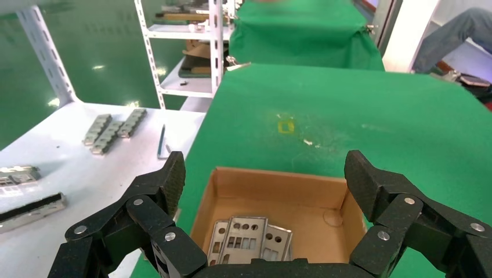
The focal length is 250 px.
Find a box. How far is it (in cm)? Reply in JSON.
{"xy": [306, 202], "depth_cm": 34.2}
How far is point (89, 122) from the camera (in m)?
0.679
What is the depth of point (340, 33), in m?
1.166
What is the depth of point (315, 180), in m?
0.313
